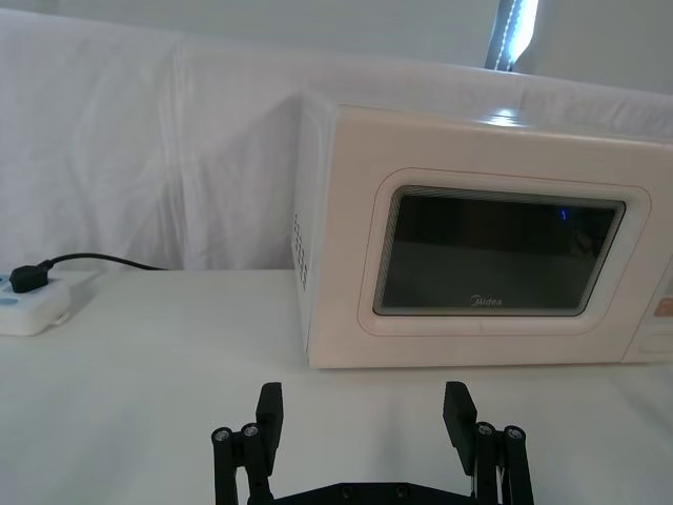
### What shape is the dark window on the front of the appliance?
The dark window is a rectangle with slightly rounded corners.

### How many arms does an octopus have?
Eight arms.

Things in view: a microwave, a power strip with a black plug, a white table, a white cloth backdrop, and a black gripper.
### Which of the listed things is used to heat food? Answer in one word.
Microwave

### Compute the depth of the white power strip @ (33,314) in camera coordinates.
41.3 centimetres

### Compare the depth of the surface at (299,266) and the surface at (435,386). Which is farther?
the surface at (299,266)

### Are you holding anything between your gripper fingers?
No, nothing.

